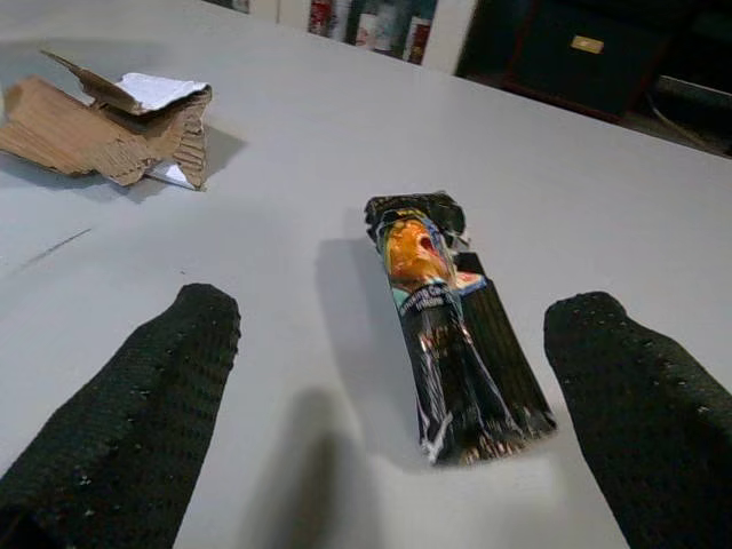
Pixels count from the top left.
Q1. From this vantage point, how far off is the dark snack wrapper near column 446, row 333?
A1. 14.6 cm

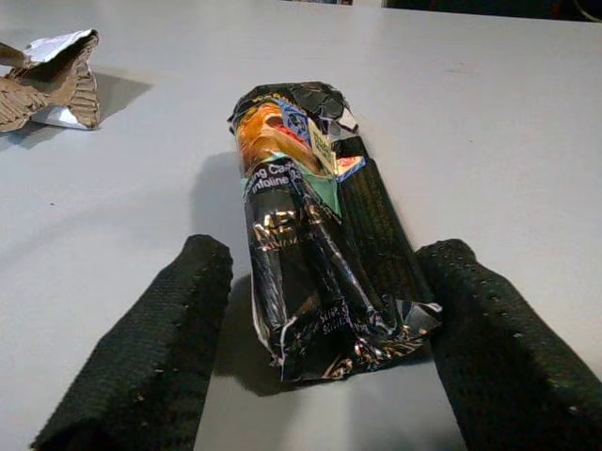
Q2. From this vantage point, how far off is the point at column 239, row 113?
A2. 13.4 cm

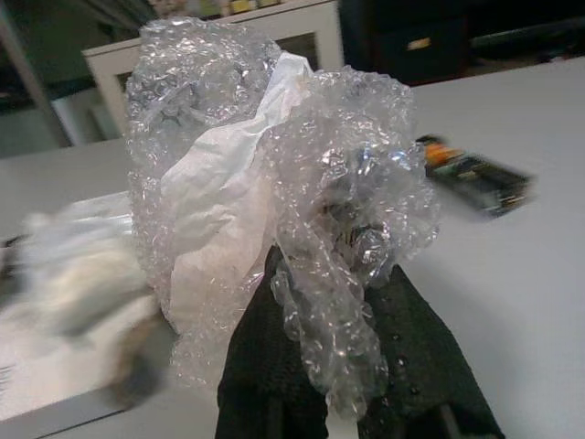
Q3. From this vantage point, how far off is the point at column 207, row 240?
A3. 12.0 cm

